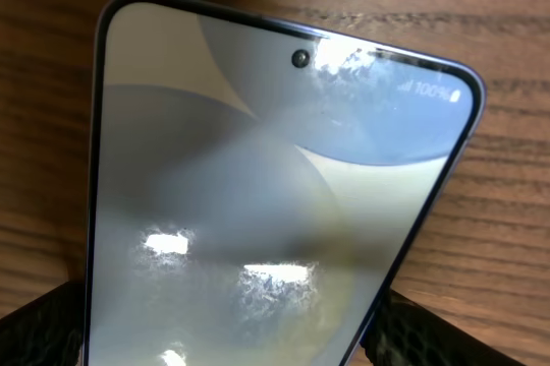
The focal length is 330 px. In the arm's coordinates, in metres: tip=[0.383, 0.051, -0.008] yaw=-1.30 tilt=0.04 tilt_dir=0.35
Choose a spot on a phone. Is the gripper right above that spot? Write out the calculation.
Phone: pixel (282, 131)
Spot straight below the gripper: (226, 300)
Gap right in the picture ≈ 0.010 m
Gap up in the picture ≈ 0.052 m
Picture right, in the arm's axes = (cos(yaw), sin(yaw)) = (cos(-1.30), sin(-1.30)) = (0.267, -0.964)
Picture up, in the arm's axes = (-sin(yaw), cos(yaw)) = (0.964, 0.267)
Move = gap right × picture right + gap up × picture up = 0.010 × (0.267, -0.964) + 0.052 × (0.964, 0.267) = (0.053, 0.004) m
Target = tip + move = (0.383, 0.051) + (0.053, 0.004) = (0.436, 0.055) m
Distance to move = √(0.053² + 0.004²) = 0.053 m
Lined up (within 0.02 m)? 0.053 ≥ 0.02, so no
